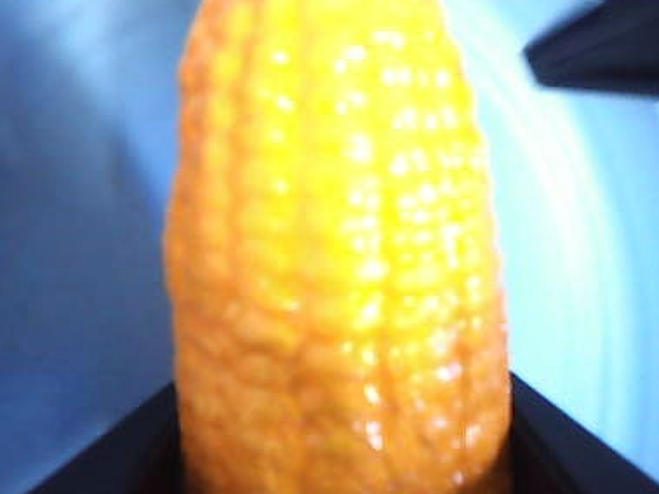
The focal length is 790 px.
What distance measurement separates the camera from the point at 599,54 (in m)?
0.130

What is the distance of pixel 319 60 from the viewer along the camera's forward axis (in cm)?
8.4

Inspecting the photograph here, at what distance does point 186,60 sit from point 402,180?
0.098 feet

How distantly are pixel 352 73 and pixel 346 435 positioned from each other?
1.52 inches

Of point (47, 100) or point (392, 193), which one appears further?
point (47, 100)

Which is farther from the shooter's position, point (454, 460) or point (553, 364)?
point (553, 364)

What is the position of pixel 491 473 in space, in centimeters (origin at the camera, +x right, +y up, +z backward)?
(1.9, -2.7, -9.5)

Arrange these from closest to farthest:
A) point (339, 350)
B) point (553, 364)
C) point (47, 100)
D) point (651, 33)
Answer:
point (339, 350) < point (651, 33) < point (47, 100) < point (553, 364)

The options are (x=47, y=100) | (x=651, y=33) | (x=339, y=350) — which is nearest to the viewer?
(x=339, y=350)

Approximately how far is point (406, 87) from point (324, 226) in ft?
0.060

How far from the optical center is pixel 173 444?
0.104m

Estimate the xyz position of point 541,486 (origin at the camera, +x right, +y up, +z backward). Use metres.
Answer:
(0.025, -0.028, -0.095)

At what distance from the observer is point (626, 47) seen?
0.127m

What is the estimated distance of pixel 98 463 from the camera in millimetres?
94

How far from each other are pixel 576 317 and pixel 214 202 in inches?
6.76

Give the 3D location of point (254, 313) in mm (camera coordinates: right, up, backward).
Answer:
(-8, -7, -85)

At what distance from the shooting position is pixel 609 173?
0.260 meters

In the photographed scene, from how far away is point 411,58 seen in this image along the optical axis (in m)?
0.087

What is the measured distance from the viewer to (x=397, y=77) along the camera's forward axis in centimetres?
8.6

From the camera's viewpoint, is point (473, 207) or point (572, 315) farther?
point (572, 315)

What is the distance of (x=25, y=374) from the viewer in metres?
0.154

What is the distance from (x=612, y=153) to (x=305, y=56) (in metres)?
0.208
